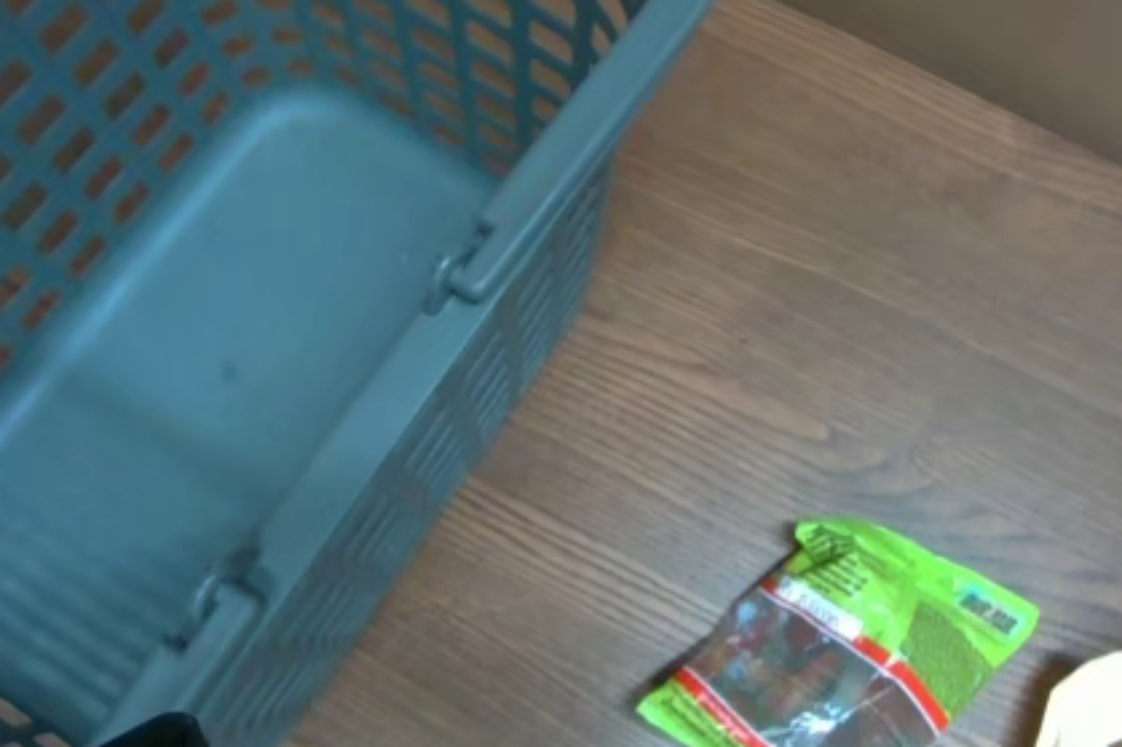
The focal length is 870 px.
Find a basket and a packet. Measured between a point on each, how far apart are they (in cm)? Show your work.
Basket: pixel (204, 199), depth ≈ 50.8 cm
Packet: pixel (858, 646), depth ≈ 44.3 cm
Gap across the image ≈ 44.4 cm
Depth gap = 50.8 − 44.3 = 6.5 cm
Straight-line distance = √(gap across the image² + depth gap²) = √(44.4² + 6.5²) = 44.9 cm
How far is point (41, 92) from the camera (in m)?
0.385
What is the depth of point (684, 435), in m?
0.508
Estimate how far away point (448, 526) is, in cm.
48.9
